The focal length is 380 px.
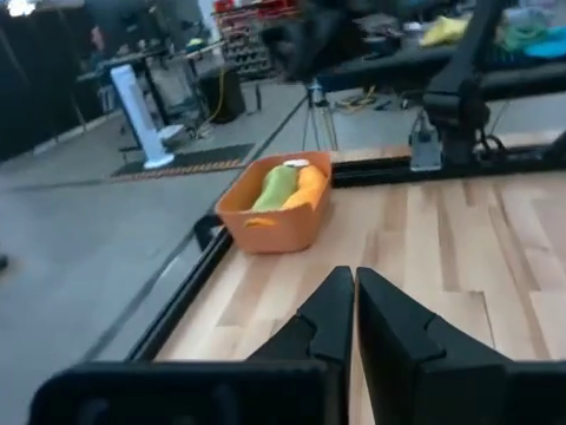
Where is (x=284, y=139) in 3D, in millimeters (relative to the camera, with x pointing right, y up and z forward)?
(25, 681, 3617)

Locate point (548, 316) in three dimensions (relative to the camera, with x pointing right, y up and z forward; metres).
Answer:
(0.270, -0.106, 0.360)

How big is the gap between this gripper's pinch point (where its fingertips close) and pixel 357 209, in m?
0.546

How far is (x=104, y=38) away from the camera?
389.4 cm

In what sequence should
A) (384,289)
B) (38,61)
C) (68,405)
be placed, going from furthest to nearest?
(38,61) > (384,289) > (68,405)

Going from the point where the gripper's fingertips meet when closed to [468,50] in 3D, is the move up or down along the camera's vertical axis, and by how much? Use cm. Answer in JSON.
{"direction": "up", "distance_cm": 27.5}

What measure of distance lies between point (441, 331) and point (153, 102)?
15.694 ft

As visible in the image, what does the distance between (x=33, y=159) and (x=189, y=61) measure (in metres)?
2.391

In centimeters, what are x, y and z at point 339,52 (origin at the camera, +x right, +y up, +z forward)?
(6.0, 17.0, 40.3)

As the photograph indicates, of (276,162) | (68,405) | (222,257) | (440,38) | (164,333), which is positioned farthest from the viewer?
(440,38)

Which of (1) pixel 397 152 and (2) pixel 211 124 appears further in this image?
(2) pixel 211 124

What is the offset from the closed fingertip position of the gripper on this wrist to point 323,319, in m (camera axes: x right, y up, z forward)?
(-0.013, 0.000, -0.036)

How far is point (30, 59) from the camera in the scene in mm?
4563

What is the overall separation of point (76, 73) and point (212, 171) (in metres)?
2.735

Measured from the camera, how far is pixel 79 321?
1989mm

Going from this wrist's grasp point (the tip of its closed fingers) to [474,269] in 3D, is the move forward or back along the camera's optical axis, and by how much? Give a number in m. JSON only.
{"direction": "forward", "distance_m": 0.338}

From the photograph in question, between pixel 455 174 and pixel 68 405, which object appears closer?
pixel 68 405

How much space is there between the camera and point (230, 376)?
0.035 metres

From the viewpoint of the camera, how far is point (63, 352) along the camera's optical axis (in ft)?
5.946

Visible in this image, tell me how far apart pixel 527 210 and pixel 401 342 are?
565 millimetres

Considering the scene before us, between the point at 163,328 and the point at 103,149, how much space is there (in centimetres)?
491.2

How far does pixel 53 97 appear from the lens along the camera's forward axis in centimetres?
479.9

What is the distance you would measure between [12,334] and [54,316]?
197 millimetres

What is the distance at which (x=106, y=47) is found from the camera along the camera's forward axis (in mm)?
3927

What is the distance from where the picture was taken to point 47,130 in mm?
4849

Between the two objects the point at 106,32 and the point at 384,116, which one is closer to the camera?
the point at 384,116

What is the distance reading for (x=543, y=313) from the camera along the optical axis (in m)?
0.365
